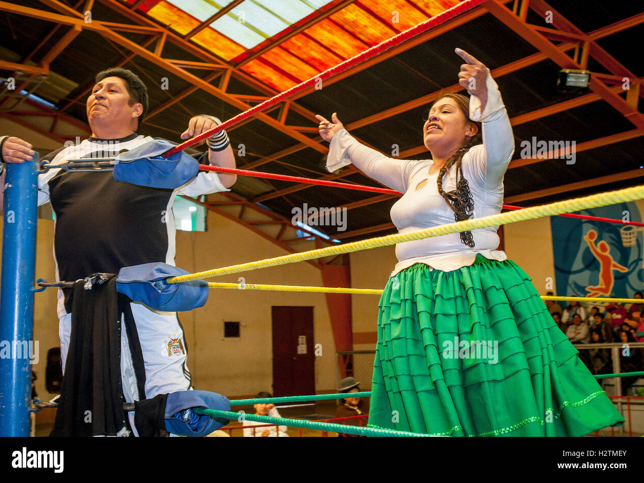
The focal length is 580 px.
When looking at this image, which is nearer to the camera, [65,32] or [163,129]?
[65,32]

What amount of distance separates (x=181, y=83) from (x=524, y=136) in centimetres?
506

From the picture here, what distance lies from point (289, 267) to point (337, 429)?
1130cm

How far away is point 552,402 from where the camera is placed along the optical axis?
4.55 ft

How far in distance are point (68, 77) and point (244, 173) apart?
9.31m

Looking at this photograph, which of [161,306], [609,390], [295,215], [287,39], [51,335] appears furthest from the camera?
[295,215]

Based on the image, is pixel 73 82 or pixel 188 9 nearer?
pixel 188 9

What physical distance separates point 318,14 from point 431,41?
4.63 ft

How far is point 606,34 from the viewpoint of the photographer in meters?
5.67

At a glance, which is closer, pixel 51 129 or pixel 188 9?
pixel 188 9

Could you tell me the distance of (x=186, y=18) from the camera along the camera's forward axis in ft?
25.3

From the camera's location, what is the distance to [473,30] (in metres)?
6.05

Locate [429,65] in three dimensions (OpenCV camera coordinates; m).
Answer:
(1.25, -2.04, 6.76)

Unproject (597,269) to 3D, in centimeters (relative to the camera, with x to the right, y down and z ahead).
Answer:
(398, 40, 843)

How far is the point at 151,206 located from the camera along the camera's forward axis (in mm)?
1647

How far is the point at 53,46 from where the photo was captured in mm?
9011

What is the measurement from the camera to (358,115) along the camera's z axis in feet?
26.8

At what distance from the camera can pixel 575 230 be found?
28.7 feet

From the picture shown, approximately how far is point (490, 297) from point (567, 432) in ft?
1.15

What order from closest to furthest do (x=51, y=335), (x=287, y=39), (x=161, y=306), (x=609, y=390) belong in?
(x=161, y=306)
(x=609, y=390)
(x=287, y=39)
(x=51, y=335)

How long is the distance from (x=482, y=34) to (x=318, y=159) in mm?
4054

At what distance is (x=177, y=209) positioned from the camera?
11705 mm

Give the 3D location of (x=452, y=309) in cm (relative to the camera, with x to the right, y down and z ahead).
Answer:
(32, 17, 143)
